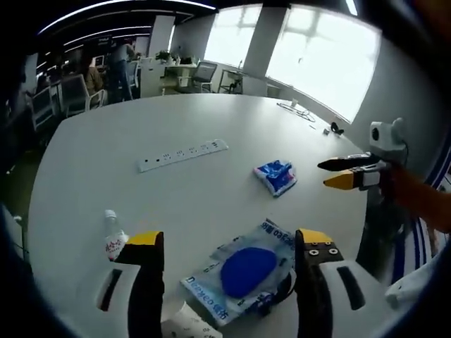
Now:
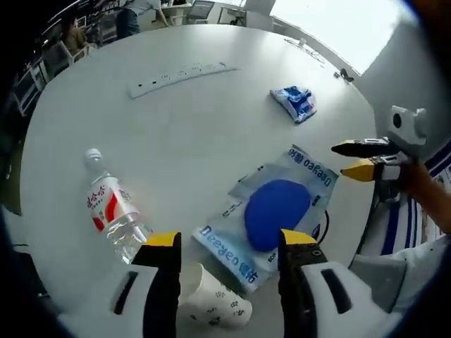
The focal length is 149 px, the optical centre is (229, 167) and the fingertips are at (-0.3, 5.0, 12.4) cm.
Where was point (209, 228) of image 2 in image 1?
[193, 278]
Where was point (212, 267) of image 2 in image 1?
[193, 305]
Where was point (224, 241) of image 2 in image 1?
[203, 288]
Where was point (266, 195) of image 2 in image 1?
[239, 258]
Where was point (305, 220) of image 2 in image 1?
[272, 276]
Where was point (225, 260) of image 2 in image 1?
[203, 300]
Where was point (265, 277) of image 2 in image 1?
[234, 316]
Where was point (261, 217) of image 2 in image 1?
[234, 274]
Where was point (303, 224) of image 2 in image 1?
[269, 279]
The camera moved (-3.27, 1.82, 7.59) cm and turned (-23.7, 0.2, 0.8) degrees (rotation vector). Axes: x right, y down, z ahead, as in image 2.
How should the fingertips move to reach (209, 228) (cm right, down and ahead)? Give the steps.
Match in image 1: (193, 278)
Lens distortion: too large to triangulate
Estimated depth ≈ 16.0 cm
Right of the camera ≈ -2.4 cm
Down from the camera ≈ 7.0 cm
From the fingertips = (right, down, depth) - fingertips = (-2.4, 7.0, 16.0) - (-0.3, 5.0, 12.4) = (-2.1, 2.0, 3.6) cm
Would closing now pinch that exact spot? no
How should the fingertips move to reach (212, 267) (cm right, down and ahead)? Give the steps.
Match in image 1: (193, 305)
Lens distortion: too large to triangulate
Estimated depth ≈ 15.5 cm
Right of the camera ≈ -2.2 cm
Down from the camera ≈ 12.6 cm
From the fingertips = (right, down, depth) - fingertips = (-2.2, 12.6, 15.5) - (-0.3, 5.0, 12.4) = (-1.9, 7.6, 3.1) cm
Would closing now pinch that exact spot? no
